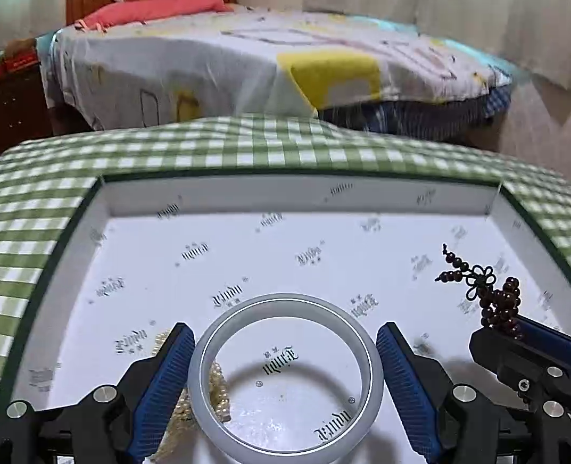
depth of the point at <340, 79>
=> 46.2 cm
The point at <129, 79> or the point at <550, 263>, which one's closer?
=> The point at <550, 263>
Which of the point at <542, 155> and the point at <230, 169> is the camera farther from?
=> The point at <542, 155>
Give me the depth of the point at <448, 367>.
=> 14.9 cm
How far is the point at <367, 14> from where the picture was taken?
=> 150.1 cm
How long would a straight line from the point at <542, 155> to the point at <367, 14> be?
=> 119.4 cm
